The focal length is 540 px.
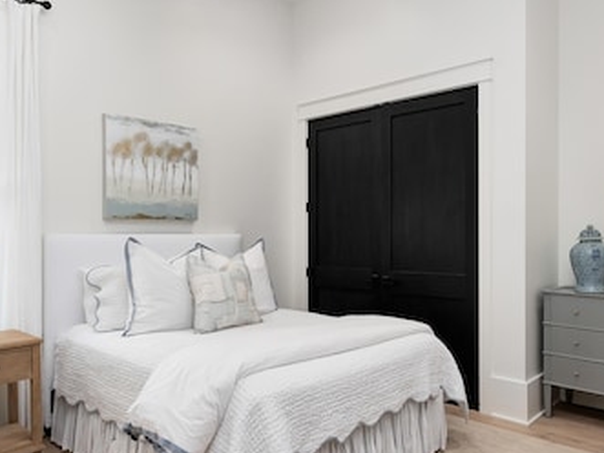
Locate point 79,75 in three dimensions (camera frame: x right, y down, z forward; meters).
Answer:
(-1.45, -0.98, 3.63)

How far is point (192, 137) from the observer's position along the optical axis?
4206mm

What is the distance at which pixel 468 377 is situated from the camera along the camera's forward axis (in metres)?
3.76

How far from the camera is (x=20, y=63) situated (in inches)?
130

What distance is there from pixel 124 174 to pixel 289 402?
226 centimetres

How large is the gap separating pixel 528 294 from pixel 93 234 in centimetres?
292

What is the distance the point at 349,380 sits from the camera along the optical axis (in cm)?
246

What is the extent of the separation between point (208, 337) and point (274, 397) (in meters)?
0.87

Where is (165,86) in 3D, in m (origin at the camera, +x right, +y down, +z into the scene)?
(-1.01, -1.04, 4.09)

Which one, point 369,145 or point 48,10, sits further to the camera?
point 369,145

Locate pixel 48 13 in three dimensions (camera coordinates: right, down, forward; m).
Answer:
(-1.58, -1.33, 3.51)

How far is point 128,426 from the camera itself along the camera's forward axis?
2333mm

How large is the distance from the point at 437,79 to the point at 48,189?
2.77m

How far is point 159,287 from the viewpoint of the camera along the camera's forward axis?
3225 millimetres

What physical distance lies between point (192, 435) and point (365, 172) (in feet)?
9.30

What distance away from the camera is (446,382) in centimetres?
300

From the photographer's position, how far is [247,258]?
3965mm

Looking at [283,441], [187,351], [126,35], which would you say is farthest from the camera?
[126,35]

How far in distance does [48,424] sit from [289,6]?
3.95m

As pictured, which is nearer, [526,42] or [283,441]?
[283,441]

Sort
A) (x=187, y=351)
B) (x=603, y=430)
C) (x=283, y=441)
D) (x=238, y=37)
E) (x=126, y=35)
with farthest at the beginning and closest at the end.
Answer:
(x=238, y=37) → (x=126, y=35) → (x=603, y=430) → (x=187, y=351) → (x=283, y=441)

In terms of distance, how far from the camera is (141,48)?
3963 mm

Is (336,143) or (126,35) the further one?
(336,143)
